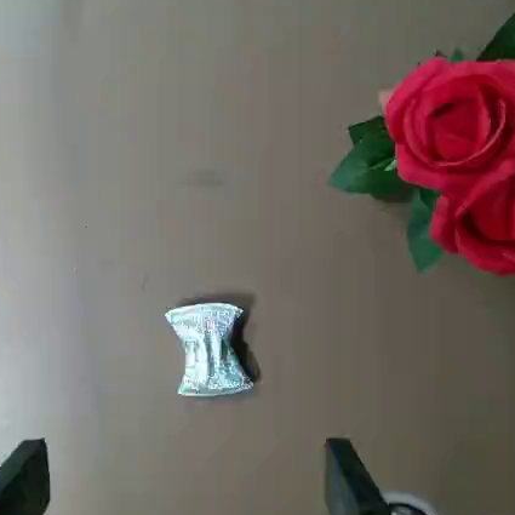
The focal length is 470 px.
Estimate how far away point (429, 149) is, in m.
0.23
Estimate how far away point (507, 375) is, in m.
0.59
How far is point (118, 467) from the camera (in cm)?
62.0
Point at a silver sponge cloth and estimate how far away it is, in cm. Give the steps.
Location: (209, 348)
Edge pixels: (202, 304), (215, 395)
Apparent span = sqrt((215 - 202)**2 + (395 - 304)**2) = 92 px
Physical span ~ 11.7 cm
Distance = focal length * physical span / apparent span = 470 * 11.7 / 92 = 59.8 cm
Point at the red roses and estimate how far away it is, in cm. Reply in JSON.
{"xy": [505, 169], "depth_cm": 21.6}
